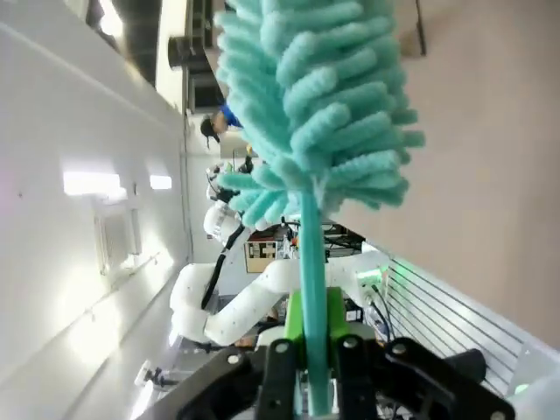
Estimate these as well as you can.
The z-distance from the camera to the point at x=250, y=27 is 4.8 inches.
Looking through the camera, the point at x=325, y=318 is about 4.5 inches away.
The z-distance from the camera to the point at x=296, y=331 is 4.5 inches.
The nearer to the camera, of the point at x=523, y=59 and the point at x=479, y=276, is the point at x=523, y=59.
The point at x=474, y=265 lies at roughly 13.9 inches from the camera.
